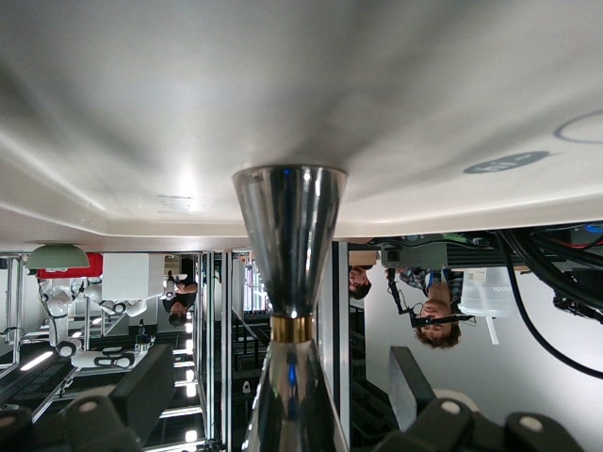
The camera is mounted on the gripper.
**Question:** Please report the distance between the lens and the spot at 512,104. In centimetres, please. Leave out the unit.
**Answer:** 6.9

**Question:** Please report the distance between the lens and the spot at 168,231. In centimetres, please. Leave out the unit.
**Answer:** 26.5

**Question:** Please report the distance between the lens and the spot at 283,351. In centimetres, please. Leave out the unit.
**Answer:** 12.1

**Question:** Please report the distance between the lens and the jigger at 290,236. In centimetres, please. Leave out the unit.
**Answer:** 11.5

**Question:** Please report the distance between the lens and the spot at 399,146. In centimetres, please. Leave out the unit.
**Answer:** 9.5

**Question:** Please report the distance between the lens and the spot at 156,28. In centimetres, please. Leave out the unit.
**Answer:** 4.4

